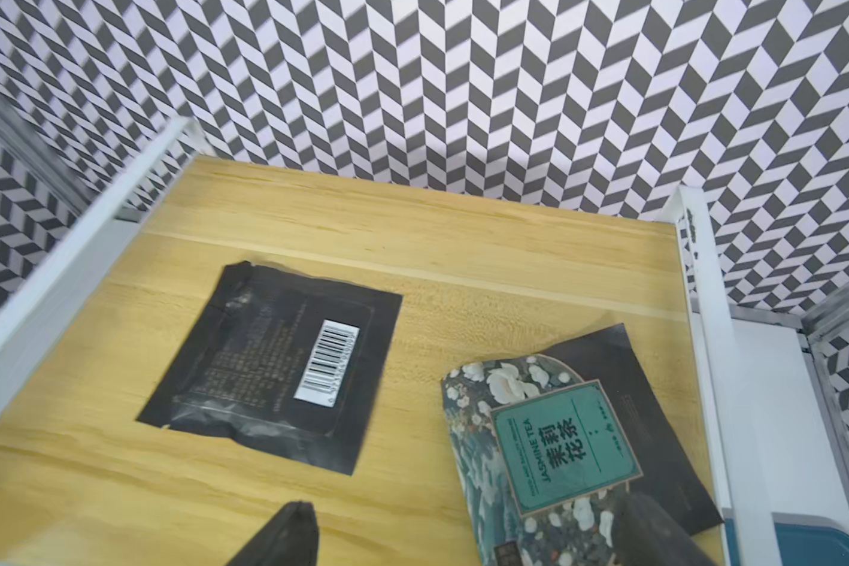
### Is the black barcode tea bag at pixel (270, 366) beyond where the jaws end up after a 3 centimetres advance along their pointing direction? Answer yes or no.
Yes.

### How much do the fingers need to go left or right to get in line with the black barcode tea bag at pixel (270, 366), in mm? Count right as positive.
-73

